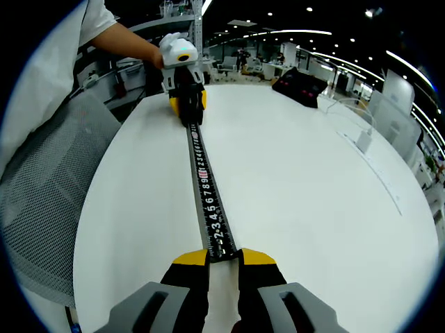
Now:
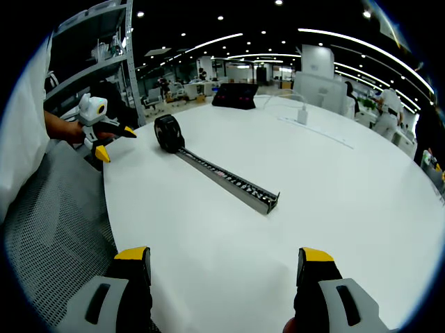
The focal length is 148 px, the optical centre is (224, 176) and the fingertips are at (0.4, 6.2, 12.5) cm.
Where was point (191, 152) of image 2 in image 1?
[200, 133]
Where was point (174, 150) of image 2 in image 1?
[185, 124]
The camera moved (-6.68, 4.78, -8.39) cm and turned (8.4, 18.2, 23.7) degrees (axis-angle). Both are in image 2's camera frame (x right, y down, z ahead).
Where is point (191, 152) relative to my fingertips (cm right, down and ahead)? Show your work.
Same point in image 1: (200, 133)
Lens distortion: small
Corrected for the turn = (200, 133) rotated by (-8.4, -18.2, -23.7) degrees = (137, 176)
Shift in x = 137 - 191 = -54 px
Pixels from centre = 137 - 224 = -87 px
Depth = (focal length * move right - pixels from centre * move ahead) / shift = (148 * (-6.68) - (-87) * (-8.39)) / (-54) = (-988.64 - 729.93) / (-54) = -1718.57 / (-54) = 31.8 cm
Right of the camera = (x - centre x) * depth / focal length = (191 - 224) * 31.8 / 148 = -7.1 cm
Down from the camera = (y - centre y) * depth / focal length = (152 - 176) * 31.8 / 148 = -5.2 cm
From the fingertips = (right, down, depth) - fingertips = (-7.1, -5.2, 31.8) - (0.4, 6.2, 12.5) = (-7.5, -11.4, 19.3) cm
Would closing now pinch that exact spot? no
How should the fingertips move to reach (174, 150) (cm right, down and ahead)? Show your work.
Same point in image 1: (185, 124)
Lens distortion: small
Corrected for the turn = (185, 124) rotated by (-8.4, -18.2, -23.7) degrees = (115, 173)
Shift in x = 115 - 174 = -59 px
Pixels from centre = 115 - 224 = -109 px
Depth = (focal length * move right - pixels from centre * move ahead) / shift = (148 * (-6.68) - (-109) * (-8.39)) / (-59) = (-988.64 - 914.51) / (-59) = -1903.15 / (-59) = 32.3 cm
Right of the camera ~ -11.5 cm
Down from the camera ~ -5.8 cm
From the fingertips = (right, down, depth) - fingertips = (-11.5, -5.8, 32.3) - (0.4, 6.2, 12.5) = (-11.9, -12.0, 19.8) cm
Would closing now pinch that exact spot? no
